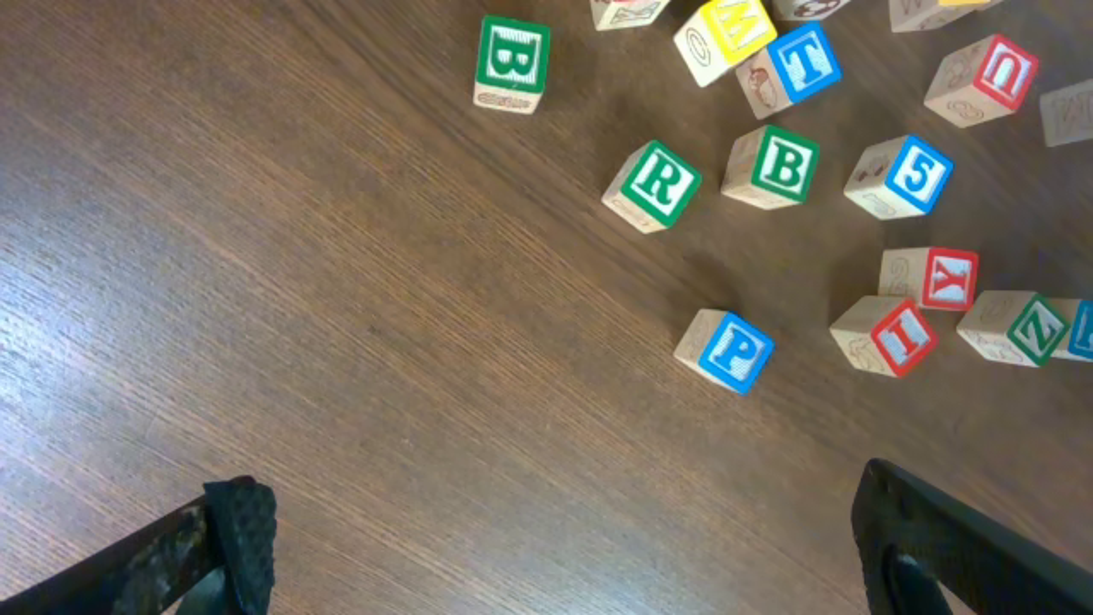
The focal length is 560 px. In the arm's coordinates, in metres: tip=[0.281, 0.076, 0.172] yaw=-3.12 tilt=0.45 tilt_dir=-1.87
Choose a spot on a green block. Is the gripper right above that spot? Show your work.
Green block: pixel (514, 48)
Going straight down, the gripper lands at: (488, 365)
Error right in the image ≈ 0.009 m
Error up in the image ≈ 0.144 m
Image right, in the arm's axes = (cos(yaw), sin(yaw)) = (cos(-3.12), sin(-3.12)) = (-1.000, -0.022)
Image up, in the arm's axes = (-sin(yaw), cos(yaw)) = (0.022, -1.000)
Move = error right × image right + error up × image up = 0.009 × (-1.000, -0.022) + 0.144 × (0.022, -1.000) = (-0.006, -0.144) m
New position = tip + move = (0.281, 0.076) + (-0.006, -0.144) = (0.275, -0.068) m
Distance to move = √((-0.006)² + (-0.144)²) = 0.144 m
Lined up (within 0.02 m)? 0.144 ≥ 0.02, so no
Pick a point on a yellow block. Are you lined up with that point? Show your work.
Yellow block: pixel (738, 43)
Going straight down, the gripper lands at: (488, 365)
Error right in the image ≈ 0.113 m
Error up in the image ≈ 0.155 m
Image right, in the arm's axes = (cos(yaw), sin(yaw)) = (cos(-3.12), sin(-3.12)) = (-1.000, -0.022)
Image up, in the arm's axes = (-sin(yaw), cos(yaw)) = (0.022, -1.000)
Move = error right × image right + error up × image up = 0.113 × (-1.000, -0.022) + 0.155 × (0.022, -1.000) = (-0.110, -0.157) m
New position = tip + move = (0.281, 0.076) + (-0.110, -0.157) = (0.171, -0.081) m
Distance to move = √((-0.110)² + (-0.157)²) = 0.192 m
Lined up (within 0.02 m)? 0.192 ≥ 0.02, so no
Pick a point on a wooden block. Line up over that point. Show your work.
Wooden block: pixel (882, 332)
Going straight down, the gripper lands at: (488, 365)
Error right in the image ≈ 0.195 m
Error up in the image ≈ 0.019 m
Image right, in the arm's axes = (cos(yaw), sin(yaw)) = (cos(-3.12), sin(-3.12)) = (-1.000, -0.022)
Image up, in the arm's axes = (-sin(yaw), cos(yaw)) = (0.022, -1.000)
Move = error right × image right + error up × image up = 0.195 × (-1.000, -0.022) + 0.019 × (0.022, -1.000) = (-0.195, -0.023) m
New position = tip + move = (0.281, 0.076) + (-0.195, -0.023) = (0.086, 0.053) m
Distance to move = √((-0.195)² + (-0.023)²) = 0.196 m
Lined up before moving (within 0.02 m)? 0.196 ≥ 0.02, so no
